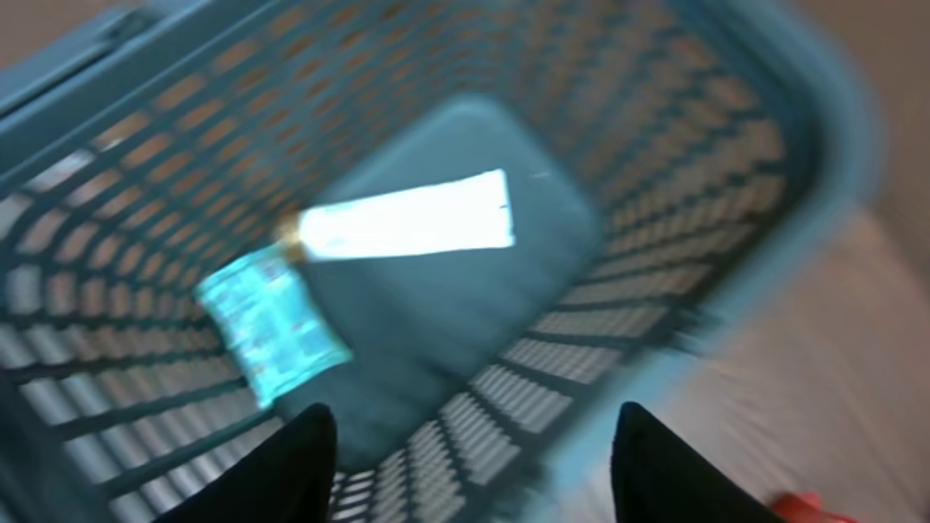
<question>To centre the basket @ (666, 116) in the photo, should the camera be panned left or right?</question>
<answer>right</answer>
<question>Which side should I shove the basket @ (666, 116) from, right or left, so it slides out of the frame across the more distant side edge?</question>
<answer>right</answer>
